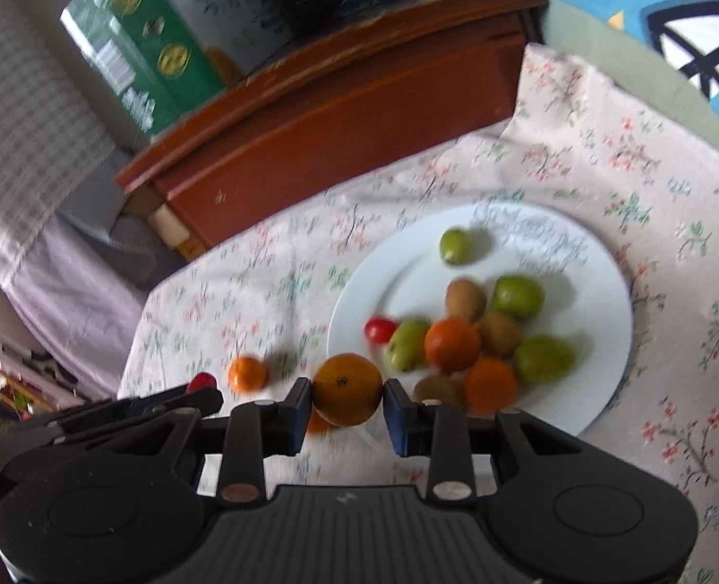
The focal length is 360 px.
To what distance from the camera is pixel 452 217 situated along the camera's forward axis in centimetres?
28.2

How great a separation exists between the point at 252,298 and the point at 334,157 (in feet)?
0.551

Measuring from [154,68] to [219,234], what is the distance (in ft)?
0.723

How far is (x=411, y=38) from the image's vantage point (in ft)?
0.846

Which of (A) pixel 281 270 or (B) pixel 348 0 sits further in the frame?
(B) pixel 348 0

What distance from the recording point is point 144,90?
26.6cm

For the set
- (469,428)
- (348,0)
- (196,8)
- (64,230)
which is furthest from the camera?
(64,230)

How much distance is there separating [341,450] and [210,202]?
31.1 cm

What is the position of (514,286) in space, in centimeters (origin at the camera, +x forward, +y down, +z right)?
(20.0, -0.4, 9.2)

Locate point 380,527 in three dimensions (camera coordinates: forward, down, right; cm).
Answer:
(4.7, 3.6, 0.4)

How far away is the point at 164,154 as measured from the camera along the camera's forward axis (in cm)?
31.4

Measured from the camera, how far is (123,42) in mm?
222

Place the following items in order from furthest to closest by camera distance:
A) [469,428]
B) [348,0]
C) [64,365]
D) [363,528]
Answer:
[64,365], [348,0], [469,428], [363,528]

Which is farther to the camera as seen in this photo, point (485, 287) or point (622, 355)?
point (485, 287)

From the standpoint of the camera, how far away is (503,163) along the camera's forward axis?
12.11 inches

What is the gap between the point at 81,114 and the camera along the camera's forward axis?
46.5 centimetres

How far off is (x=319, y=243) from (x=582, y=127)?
28.2 centimetres

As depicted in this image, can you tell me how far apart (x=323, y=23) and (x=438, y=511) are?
0.603 meters

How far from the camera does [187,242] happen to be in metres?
0.576

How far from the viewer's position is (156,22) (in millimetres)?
216

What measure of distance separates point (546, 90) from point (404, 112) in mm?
142

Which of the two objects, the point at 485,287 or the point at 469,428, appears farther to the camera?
the point at 485,287

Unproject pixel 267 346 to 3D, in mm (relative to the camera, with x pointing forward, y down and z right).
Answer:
(298, 46, -78)
